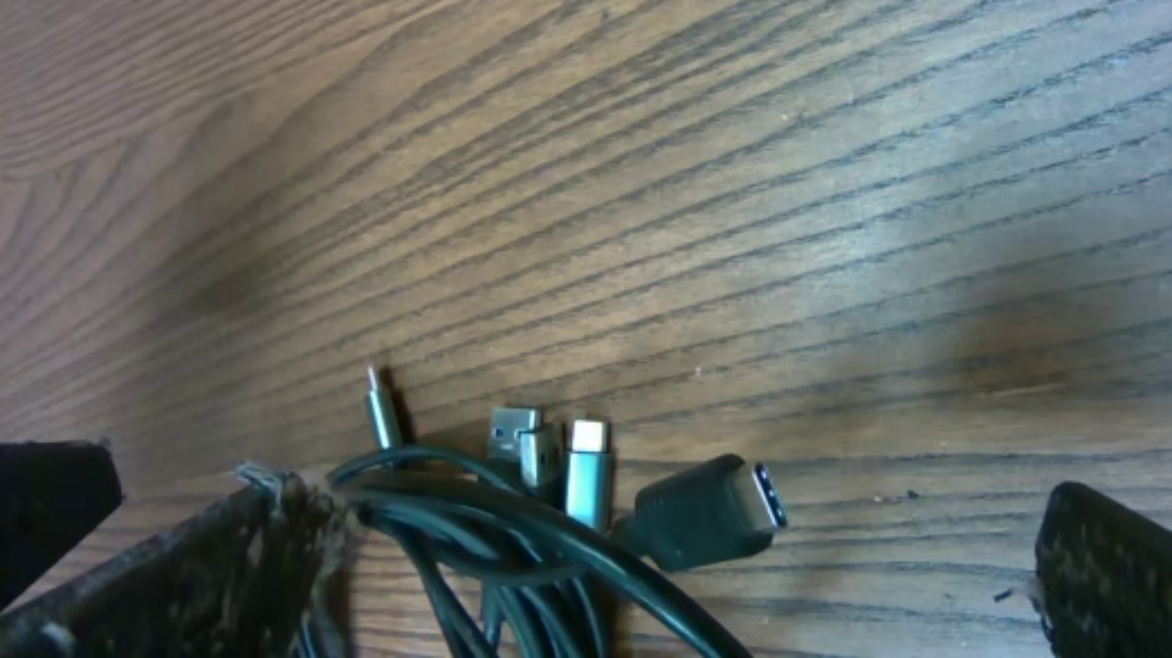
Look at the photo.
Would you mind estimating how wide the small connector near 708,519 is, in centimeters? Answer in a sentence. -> Side to side, the width of the small connector near 708,519 is about 1.2 cm.
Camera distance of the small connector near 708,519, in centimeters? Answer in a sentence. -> Looking through the camera, the small connector near 708,519 is about 9.5 cm away.
